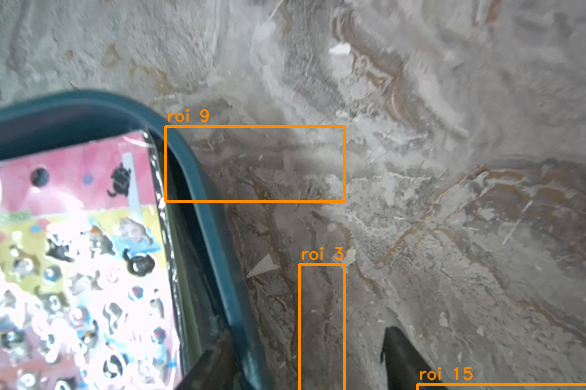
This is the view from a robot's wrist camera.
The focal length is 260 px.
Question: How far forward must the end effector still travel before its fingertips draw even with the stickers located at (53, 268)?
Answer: 24 millimeters

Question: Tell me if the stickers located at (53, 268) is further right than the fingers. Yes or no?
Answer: no

